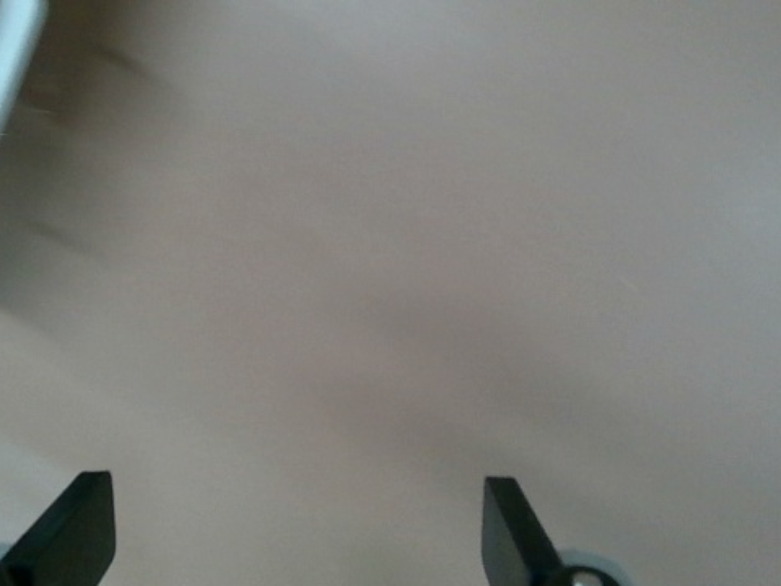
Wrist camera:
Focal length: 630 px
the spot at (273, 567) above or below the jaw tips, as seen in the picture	below
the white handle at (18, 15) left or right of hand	left
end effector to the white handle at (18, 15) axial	23.7 centimeters
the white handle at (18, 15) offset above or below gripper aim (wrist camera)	up: 18.3 centimeters
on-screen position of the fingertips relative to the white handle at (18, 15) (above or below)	below
